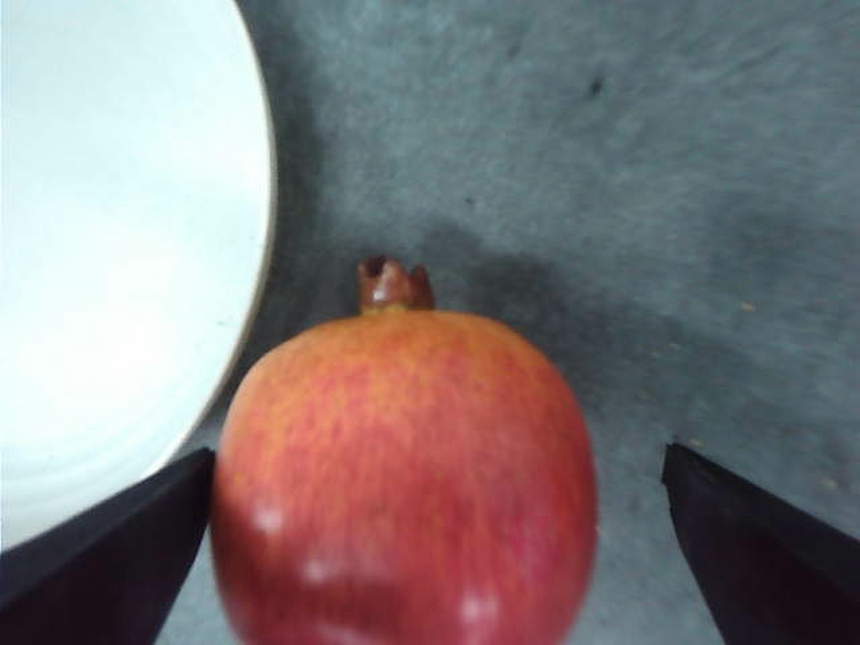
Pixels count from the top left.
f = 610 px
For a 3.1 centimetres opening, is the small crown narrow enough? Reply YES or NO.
YES
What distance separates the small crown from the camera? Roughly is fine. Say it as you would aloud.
Twelve centimetres
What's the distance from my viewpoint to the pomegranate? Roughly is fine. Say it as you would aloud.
Nine centimetres
